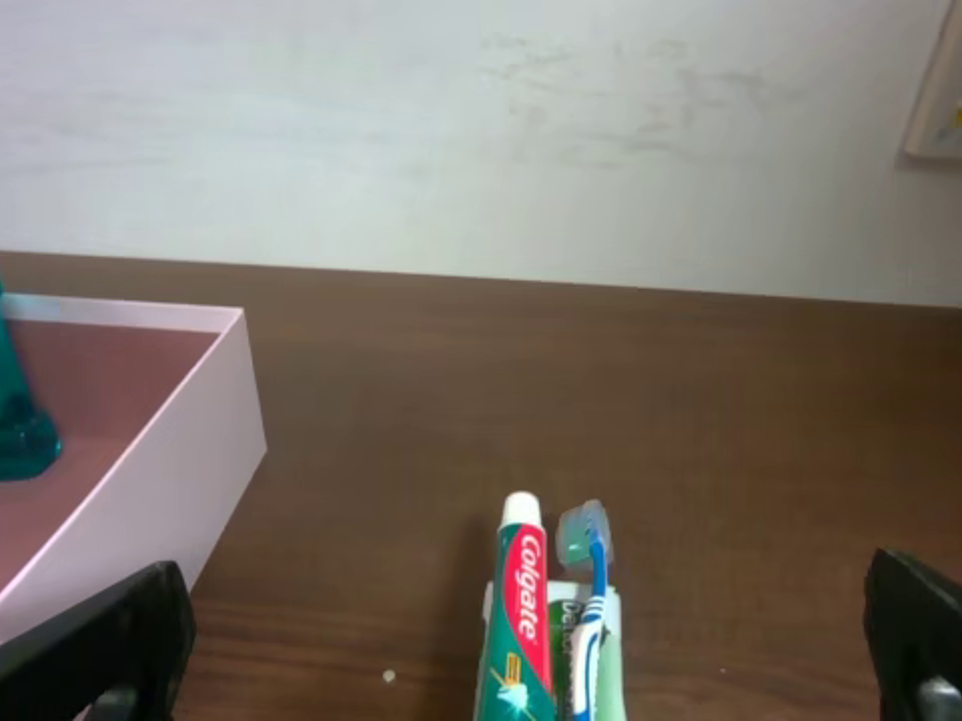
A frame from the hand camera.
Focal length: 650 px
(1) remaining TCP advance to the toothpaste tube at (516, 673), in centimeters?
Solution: 8.2 cm.
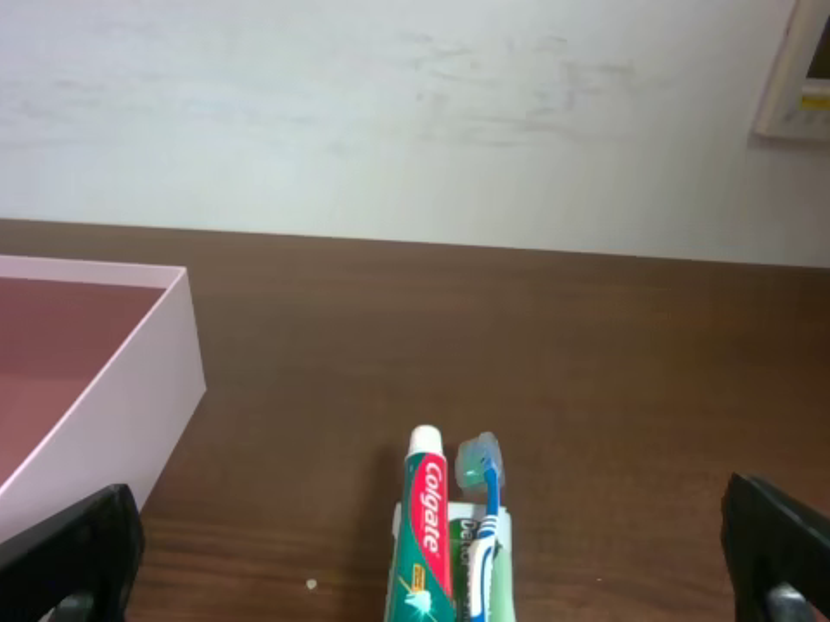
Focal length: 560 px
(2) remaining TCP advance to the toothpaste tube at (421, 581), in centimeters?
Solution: 8.2 cm.
